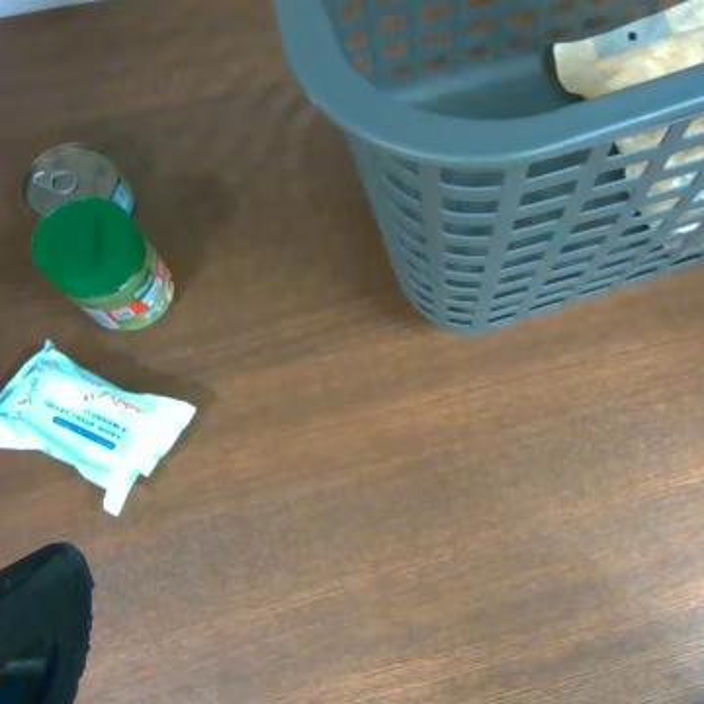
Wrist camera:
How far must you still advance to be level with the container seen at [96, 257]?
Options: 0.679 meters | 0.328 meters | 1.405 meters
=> 0.328 meters
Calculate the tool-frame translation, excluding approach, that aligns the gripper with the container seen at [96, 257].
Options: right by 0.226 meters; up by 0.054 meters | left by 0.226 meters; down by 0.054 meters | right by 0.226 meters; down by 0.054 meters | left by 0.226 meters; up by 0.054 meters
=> left by 0.226 meters; down by 0.054 meters
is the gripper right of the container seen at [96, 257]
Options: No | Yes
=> Yes
